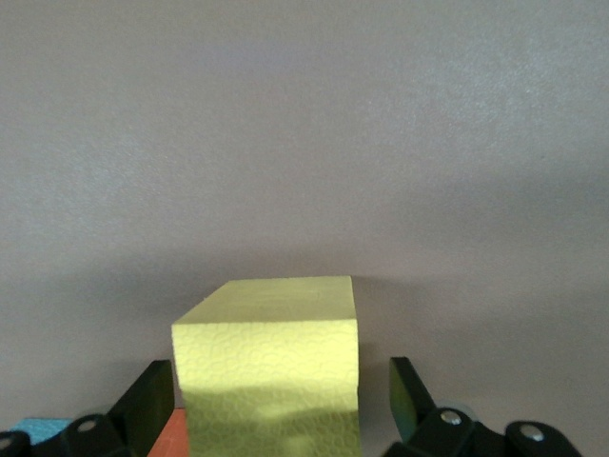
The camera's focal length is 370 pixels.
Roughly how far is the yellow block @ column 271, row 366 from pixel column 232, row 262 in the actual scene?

0.074 m

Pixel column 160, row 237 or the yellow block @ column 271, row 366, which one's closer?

the yellow block @ column 271, row 366

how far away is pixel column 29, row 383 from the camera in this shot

0.197 m

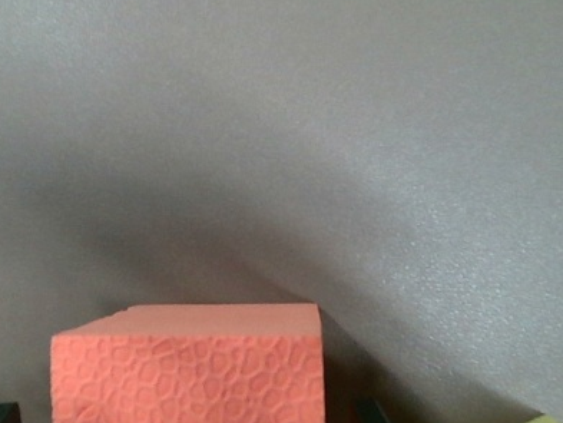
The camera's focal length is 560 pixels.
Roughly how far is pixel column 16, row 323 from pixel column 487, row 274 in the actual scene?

0.149 m

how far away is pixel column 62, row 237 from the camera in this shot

0.176 m

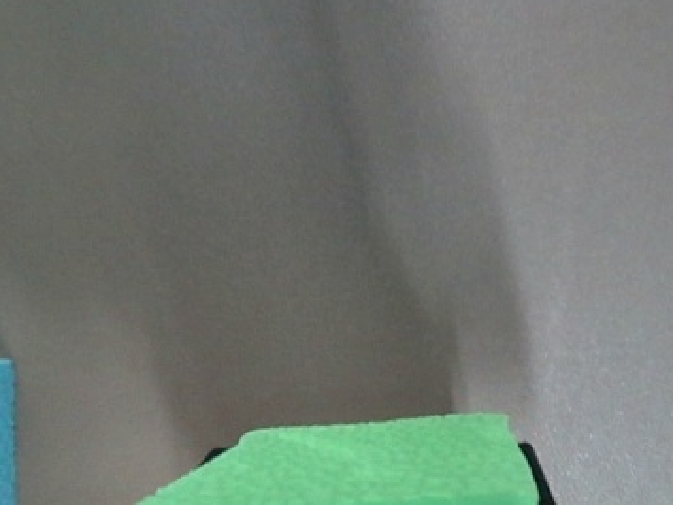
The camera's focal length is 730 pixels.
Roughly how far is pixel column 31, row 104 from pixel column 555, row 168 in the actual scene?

0.146 m

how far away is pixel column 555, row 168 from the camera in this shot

0.194 m

